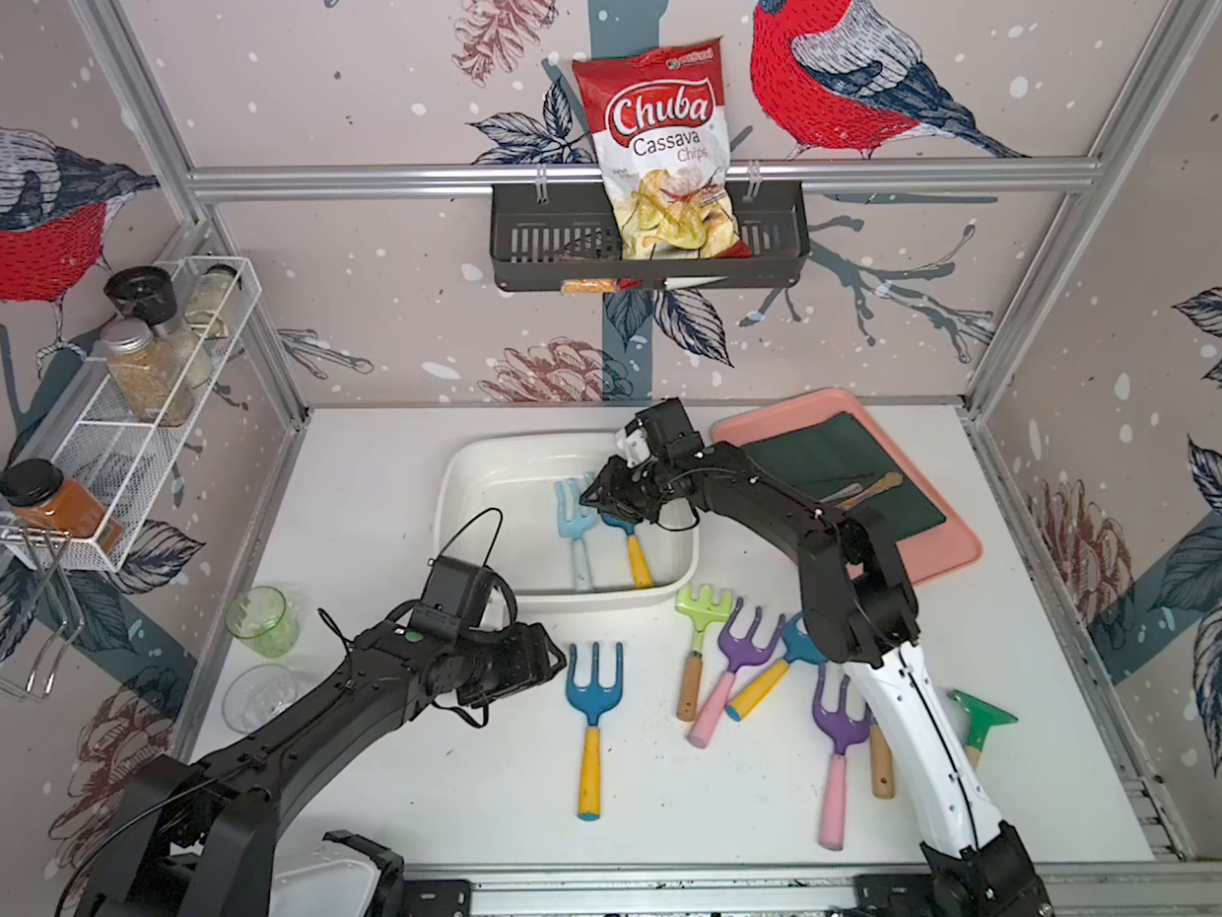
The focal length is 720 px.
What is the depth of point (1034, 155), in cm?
96.6
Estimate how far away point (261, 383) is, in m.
1.192
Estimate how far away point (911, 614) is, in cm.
68.4
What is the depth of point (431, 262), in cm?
108.0
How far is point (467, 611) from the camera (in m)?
0.707
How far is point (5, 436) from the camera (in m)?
0.707
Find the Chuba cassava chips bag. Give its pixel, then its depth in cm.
(660, 123), 82.9 cm
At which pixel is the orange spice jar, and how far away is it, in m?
(37, 491), 0.595 m
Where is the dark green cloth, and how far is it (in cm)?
(839, 446), 116.4 cm
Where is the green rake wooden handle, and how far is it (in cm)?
(702, 610), 97.7 cm
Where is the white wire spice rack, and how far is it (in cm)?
(86, 501), 64.7 cm
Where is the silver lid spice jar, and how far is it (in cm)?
(146, 373), 72.8 cm
